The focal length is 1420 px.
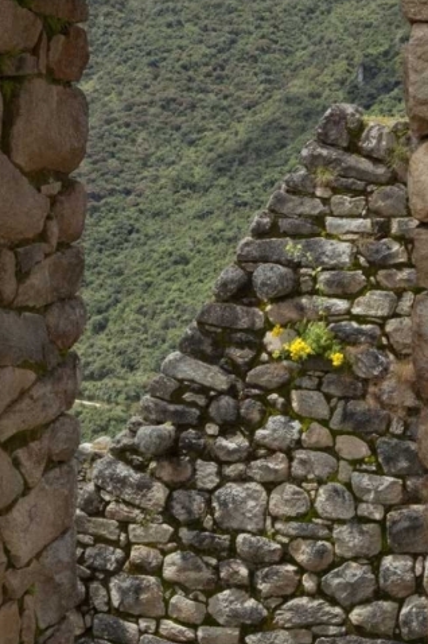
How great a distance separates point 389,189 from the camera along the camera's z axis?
23.7 feet

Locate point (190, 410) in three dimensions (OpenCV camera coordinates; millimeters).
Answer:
(-120, 450, 7222)

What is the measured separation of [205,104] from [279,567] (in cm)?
931

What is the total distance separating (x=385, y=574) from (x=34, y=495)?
9.96ft

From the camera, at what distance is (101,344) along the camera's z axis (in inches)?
516

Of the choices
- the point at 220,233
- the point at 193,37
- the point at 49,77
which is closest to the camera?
the point at 49,77

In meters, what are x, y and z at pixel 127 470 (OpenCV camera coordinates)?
(-0.45, 0.78, 7.36)

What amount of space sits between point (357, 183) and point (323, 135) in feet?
0.99

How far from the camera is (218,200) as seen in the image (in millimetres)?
14230

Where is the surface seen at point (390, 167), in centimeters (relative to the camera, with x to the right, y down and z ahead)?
(89, -78, 722)

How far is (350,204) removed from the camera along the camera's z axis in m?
7.24

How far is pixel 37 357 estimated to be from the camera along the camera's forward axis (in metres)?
4.42

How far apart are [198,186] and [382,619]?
8.15 m

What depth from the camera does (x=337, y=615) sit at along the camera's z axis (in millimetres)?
7072

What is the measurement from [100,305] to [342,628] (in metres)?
6.99

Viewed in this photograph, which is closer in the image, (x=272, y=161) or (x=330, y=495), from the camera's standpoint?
(x=330, y=495)

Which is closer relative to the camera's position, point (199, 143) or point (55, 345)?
point (55, 345)

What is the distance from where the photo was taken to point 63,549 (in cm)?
475

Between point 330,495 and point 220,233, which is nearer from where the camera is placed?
point 330,495

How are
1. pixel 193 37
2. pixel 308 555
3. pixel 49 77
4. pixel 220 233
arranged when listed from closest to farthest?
pixel 49 77
pixel 308 555
pixel 220 233
pixel 193 37

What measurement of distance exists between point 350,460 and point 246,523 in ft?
2.03

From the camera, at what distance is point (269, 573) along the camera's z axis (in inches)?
281

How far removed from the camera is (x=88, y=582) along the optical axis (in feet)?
24.5
